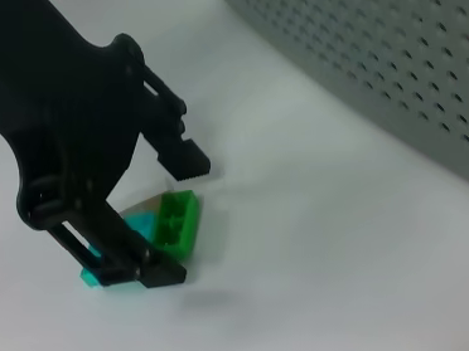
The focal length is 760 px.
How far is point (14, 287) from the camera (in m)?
0.375
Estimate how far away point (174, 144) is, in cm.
34.8
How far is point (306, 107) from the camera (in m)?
0.371
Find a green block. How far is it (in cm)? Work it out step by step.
Pixel: (179, 211)
Opposite edges: (157, 220), (197, 228)
Size in pixels = sqrt((197 - 157)**2 + (228 - 220)**2) = 41 px
Real size ~ 1.9 cm
Distance from the camera = focal length * real size / size in pixels = 760 * 1.9 / 41 = 35.2 cm
